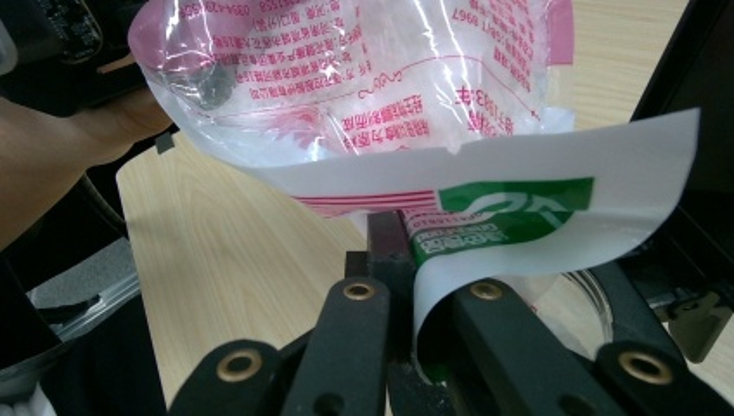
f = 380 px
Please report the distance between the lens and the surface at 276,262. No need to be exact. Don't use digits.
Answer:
Two hundred sixty-six millimetres
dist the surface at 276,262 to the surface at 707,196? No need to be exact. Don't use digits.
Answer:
Two hundred thirty-five millimetres
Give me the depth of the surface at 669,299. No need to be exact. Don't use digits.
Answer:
Seventy-eight millimetres
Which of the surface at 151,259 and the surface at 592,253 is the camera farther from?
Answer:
The surface at 151,259
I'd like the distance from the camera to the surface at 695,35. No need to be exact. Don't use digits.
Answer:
Eighty-four millimetres
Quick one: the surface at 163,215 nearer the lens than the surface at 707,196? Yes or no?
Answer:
No
